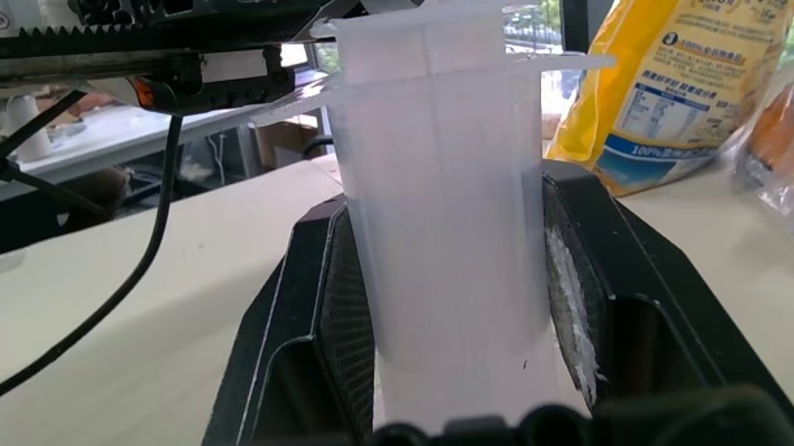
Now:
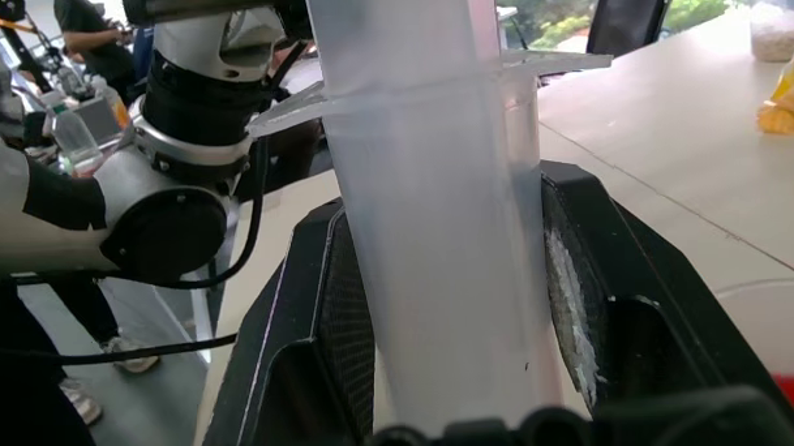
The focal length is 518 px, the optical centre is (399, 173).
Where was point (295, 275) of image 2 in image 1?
on the gripper
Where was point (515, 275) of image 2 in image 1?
moved
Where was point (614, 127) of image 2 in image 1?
hidden
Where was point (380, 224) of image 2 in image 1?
moved
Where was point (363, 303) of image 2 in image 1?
on the gripper
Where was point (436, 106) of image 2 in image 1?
moved
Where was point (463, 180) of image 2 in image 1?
moved
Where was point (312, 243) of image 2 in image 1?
on the gripper
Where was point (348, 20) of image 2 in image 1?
moved
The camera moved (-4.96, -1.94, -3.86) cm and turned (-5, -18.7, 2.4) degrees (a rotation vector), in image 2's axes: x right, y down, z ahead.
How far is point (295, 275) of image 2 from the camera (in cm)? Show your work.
Match in image 1: it moves with the camera, so can't triangulate
Depth by eye ~ 7.0 cm
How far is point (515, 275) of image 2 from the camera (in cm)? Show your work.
Match in image 1: it moved, so can't triangulate
Depth by eye ~ 8.2 cm
